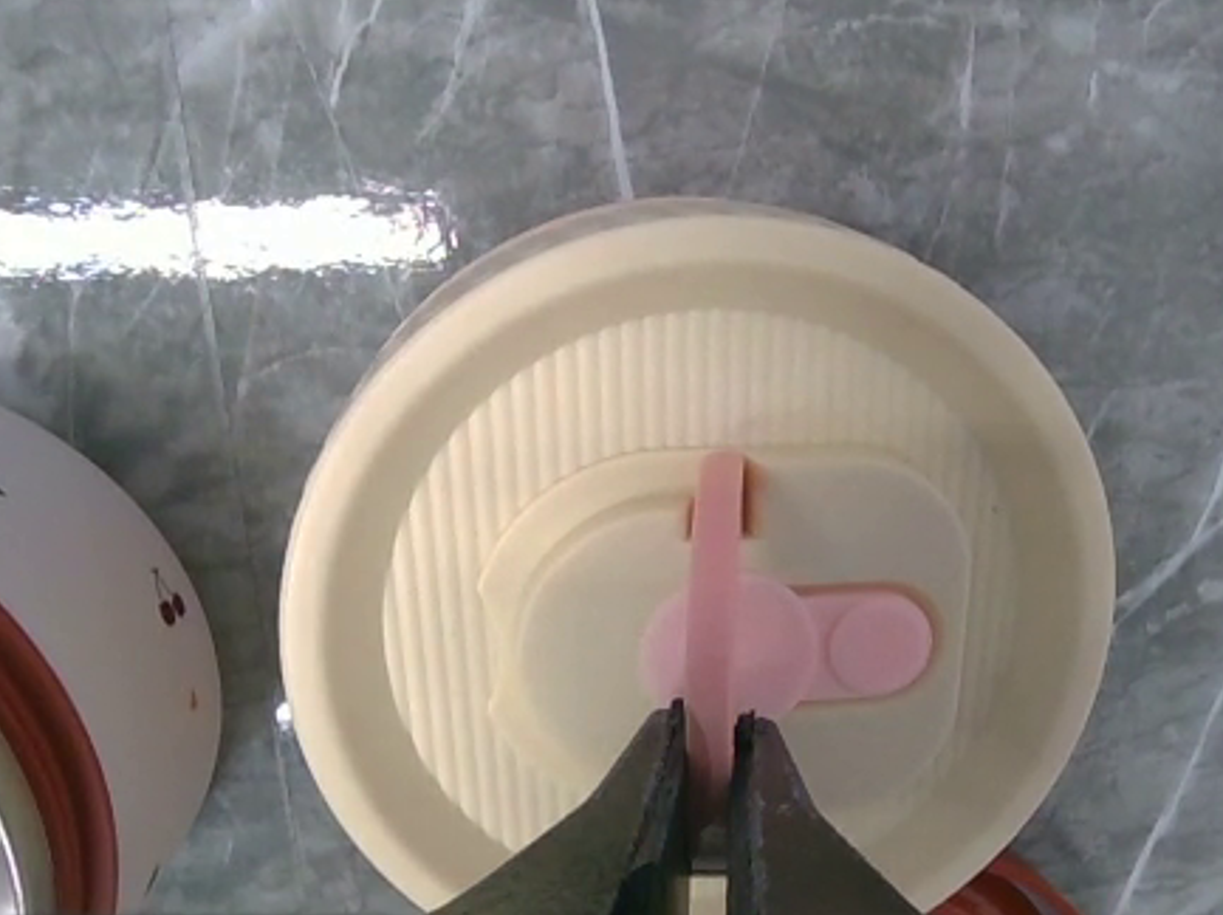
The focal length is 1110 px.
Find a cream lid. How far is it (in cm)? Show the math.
Location: (473, 461)
Edge pixels: (289, 546), (1114, 555)
Span in the image = sqrt((1114 - 289)**2 + (555 - 546)**2) = 825 px
Physical span ~ 11.0 cm
Depth = focal length * physical span / span in the image = 1110 * 11.0 / 825 = 14.8 cm
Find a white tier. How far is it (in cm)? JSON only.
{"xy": [7, 656], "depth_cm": 13.9}
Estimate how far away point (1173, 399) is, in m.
0.23
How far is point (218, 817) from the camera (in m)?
0.22
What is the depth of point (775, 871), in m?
0.09
